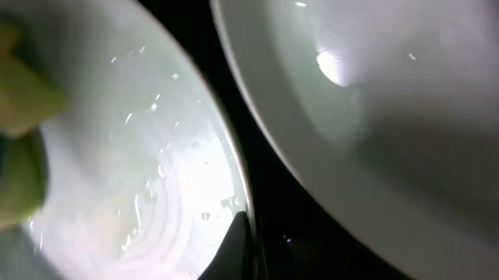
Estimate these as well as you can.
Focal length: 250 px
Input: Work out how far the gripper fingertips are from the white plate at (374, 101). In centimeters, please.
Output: About 6.3 centimeters.
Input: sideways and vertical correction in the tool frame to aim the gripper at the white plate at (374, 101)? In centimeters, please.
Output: Right: 4.0 centimeters, then up: 4.9 centimeters.
